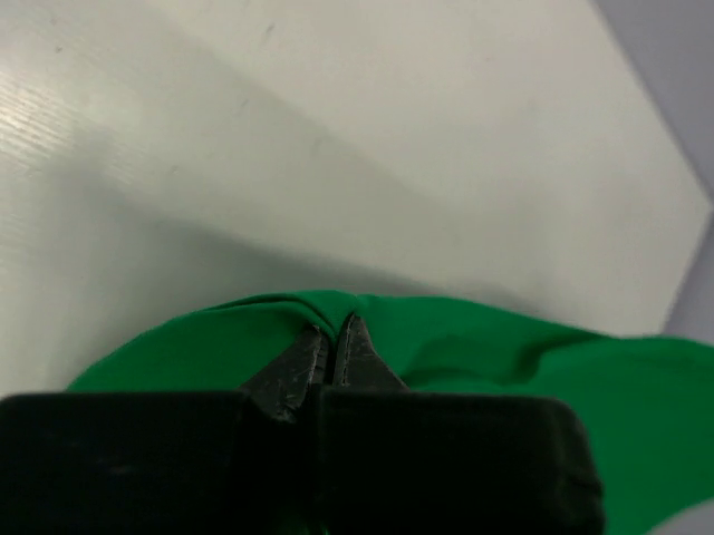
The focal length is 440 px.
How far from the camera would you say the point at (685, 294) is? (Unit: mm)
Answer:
782 mm.
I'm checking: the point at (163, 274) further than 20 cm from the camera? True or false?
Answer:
True.
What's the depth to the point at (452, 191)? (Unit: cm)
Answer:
42.2 cm.
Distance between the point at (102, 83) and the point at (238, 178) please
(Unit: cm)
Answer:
9.8 cm.
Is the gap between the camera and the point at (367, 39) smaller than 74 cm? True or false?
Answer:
True.
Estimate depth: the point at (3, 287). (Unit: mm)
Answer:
258 mm.
